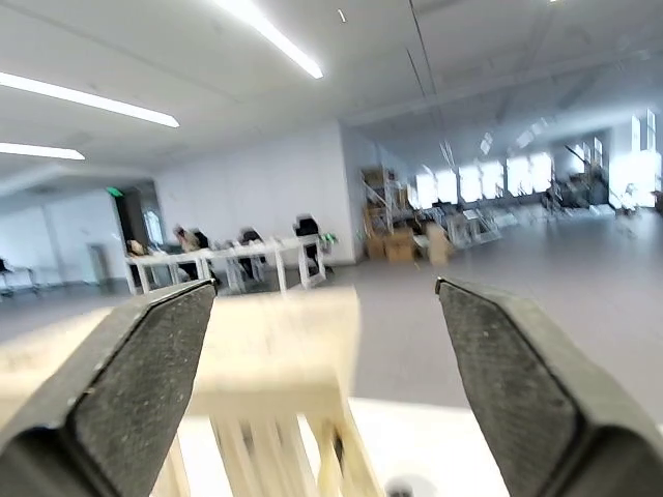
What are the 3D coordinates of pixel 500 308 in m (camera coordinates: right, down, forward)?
(0.037, 0.009, 0.068)

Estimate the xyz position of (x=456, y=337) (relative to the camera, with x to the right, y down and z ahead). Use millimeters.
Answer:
(36, 19, 89)

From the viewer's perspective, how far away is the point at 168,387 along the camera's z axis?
0.074 metres

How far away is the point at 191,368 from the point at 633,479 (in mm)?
91

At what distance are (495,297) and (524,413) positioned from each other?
2.4 cm

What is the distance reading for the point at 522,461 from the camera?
0.203 ft

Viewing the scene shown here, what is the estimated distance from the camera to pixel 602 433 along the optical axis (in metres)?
0.046

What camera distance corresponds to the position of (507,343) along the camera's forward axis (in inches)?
2.55

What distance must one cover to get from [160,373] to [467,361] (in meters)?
0.075

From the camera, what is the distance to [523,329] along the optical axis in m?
0.062

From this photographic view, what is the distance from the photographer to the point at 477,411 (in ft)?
0.257

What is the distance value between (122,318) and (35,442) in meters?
0.026

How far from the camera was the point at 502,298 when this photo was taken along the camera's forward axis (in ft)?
0.230

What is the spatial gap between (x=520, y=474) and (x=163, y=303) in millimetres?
84

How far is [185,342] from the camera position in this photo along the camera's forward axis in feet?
0.271

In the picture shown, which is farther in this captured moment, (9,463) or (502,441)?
(502,441)

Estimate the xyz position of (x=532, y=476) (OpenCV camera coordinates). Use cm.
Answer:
(3.9, 3.9, 5.9)

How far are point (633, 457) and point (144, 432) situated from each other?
8.5 centimetres

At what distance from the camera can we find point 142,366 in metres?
0.065
